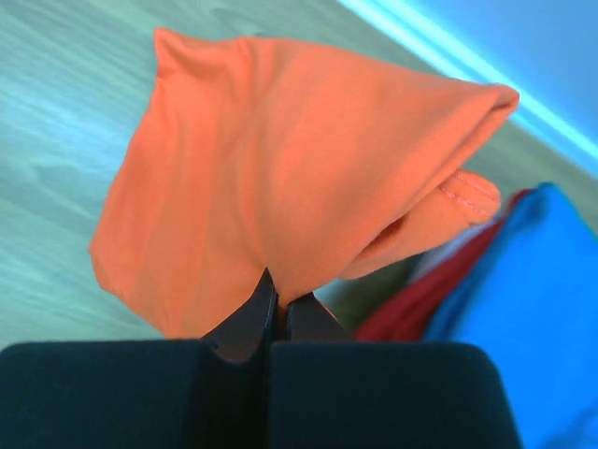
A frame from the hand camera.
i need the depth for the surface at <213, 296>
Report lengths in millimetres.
The surface at <213, 296> lies at roughly 171 millimetres from the camera.

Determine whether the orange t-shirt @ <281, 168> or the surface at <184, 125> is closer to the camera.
From the camera's viewpoint, the closer of the orange t-shirt @ <281, 168> and the surface at <184, 125> is the orange t-shirt @ <281, 168>.

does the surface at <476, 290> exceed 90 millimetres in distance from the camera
yes

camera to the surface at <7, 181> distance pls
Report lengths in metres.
Looking through the camera, the surface at <7, 181> is about 0.265 metres away.

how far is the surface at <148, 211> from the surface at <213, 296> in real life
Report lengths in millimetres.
From the surface at <213, 296> to the surface at <148, 211> it is 111 millimetres.

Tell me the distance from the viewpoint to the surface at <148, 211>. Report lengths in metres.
The surface at <148, 211> has a depth from the camera of 0.251 metres.

